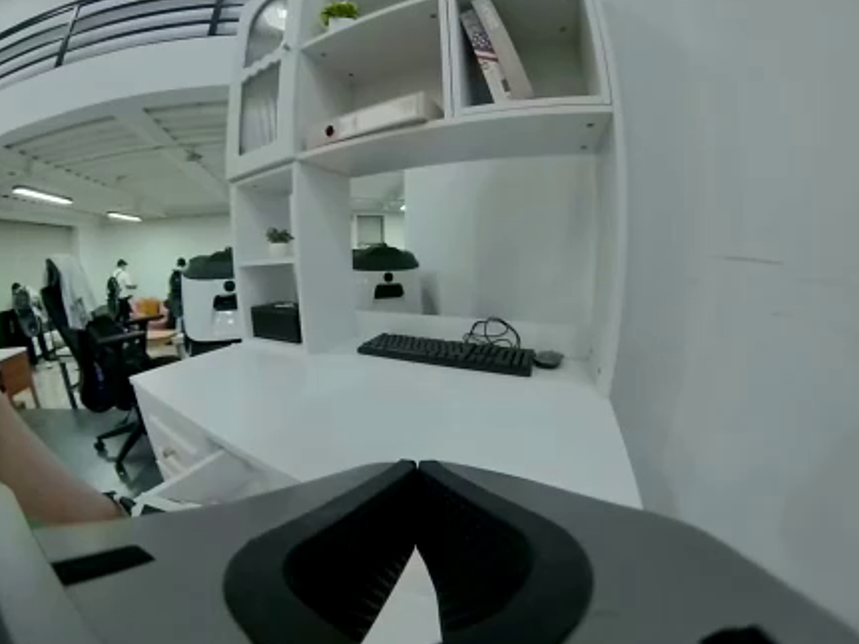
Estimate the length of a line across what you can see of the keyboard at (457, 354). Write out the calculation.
Physical size: about 42.7 cm
Opposite edges: (364, 344), (530, 363)
Size in pixels = sqrt((530 - 364)^2 + (363 - 344)^2) = 167 px
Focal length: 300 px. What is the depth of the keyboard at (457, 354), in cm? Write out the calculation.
Depth = focal length * physical size / size in pixels = 300 * 42.7 / 167 = 76.7 cm
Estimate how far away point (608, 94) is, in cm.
39.6
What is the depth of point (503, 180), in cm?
110.7
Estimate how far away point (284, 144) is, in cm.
65.3
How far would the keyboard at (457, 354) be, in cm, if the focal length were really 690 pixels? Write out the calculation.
Depth = focal length * physical size / size in pixels = 690 * 42.7 / 167 = 176.4 cm
